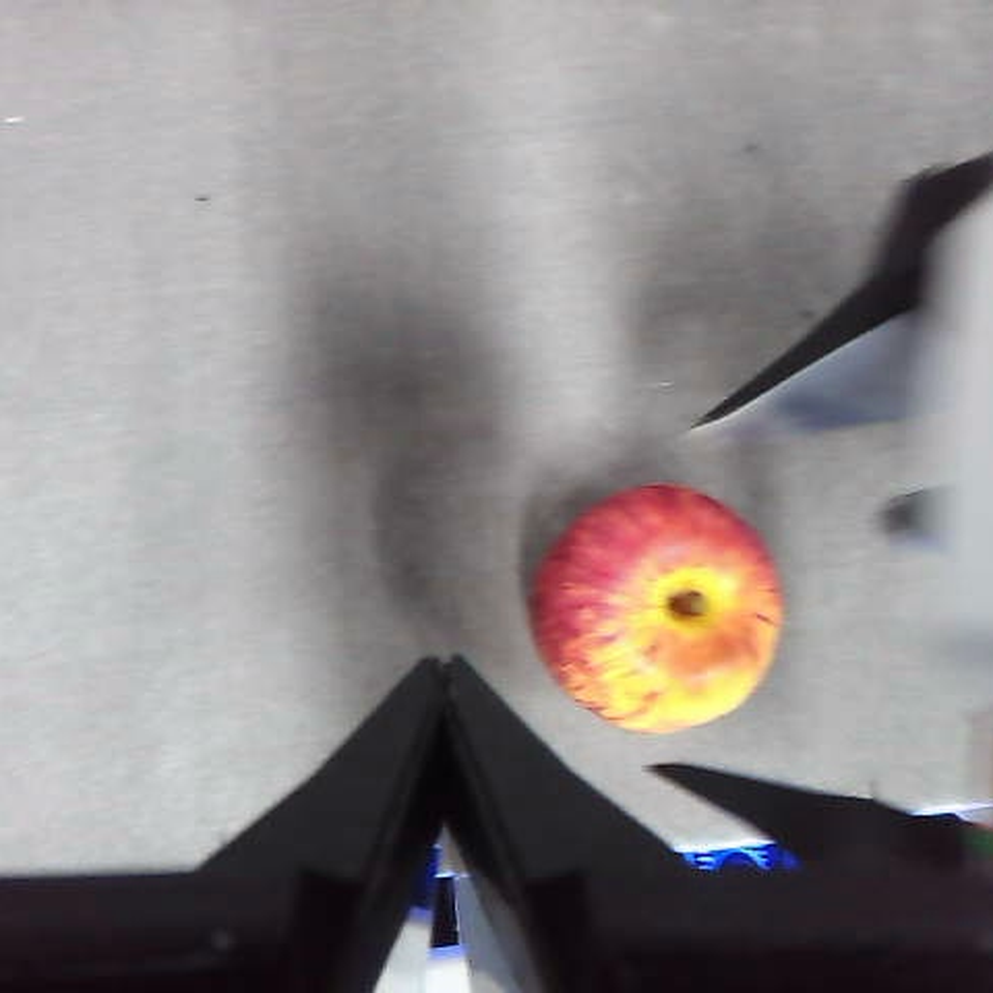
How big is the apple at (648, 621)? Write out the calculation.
Actual span: about 7.9 cm
Endpoints: (573, 697), (745, 524)
Apparent span = sqrt((745 - 573)^2 + (697 - 524)^2) = 244 px
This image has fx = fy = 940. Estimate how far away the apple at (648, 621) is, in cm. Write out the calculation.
Depth = focal length * actual span / apparent span = 940 * 7.9 / 244 = 30.4 cm
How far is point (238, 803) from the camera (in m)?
0.321
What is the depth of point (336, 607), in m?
0.335
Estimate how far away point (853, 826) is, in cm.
19.0
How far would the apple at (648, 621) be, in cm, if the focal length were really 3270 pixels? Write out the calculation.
Depth = focal length * actual span / apparent span = 3270 * 7.9 / 244 = 105.9 cm
